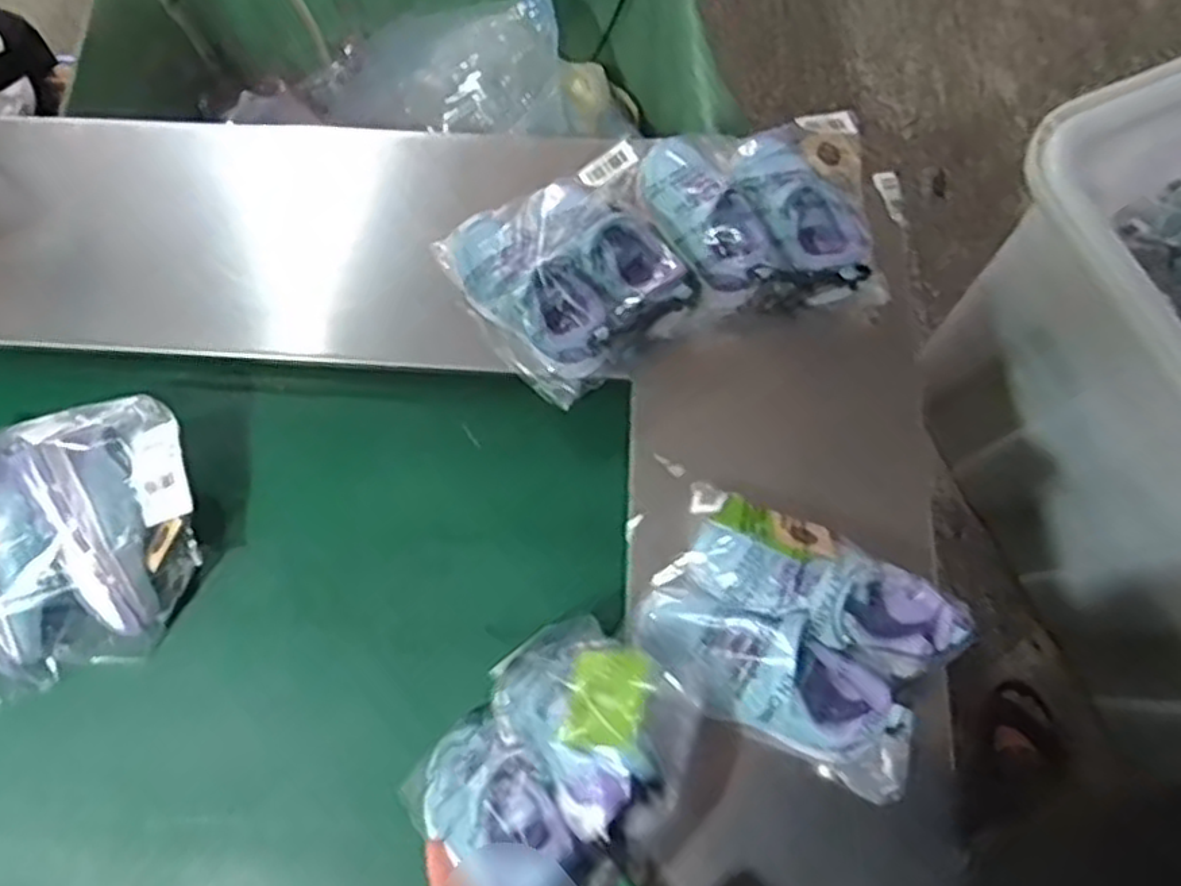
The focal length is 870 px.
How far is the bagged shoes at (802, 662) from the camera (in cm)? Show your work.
Edge pixels: (635, 608), (909, 752)
Real size ≈ 22.9 cm
Size in the image = √((909 − 635)² + (752 − 608)²) = 310 px
Depth = focal length × real size ÷ size in the image = 870 × 22.9 ÷ 310 = 64.3 cm
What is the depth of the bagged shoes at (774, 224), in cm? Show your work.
Edge pixels: (634, 191), (861, 157)
Real size ≈ 20.1 cm
Size in the image = √((861 − 634)² + (191 − 157)²) = 230 px
Depth = focal length × real size ÷ size in the image = 870 × 20.1 ÷ 230 = 76.0 cm
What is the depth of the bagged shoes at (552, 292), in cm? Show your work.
Edge pixels: (444, 270), (657, 143)
Real size ≈ 21.5 cm
Size in the image = √((657 − 444)² + (270 − 143)²) = 248 px
Depth = focal length × real size ÷ size in the image = 870 × 21.5 ÷ 248 = 75.4 cm
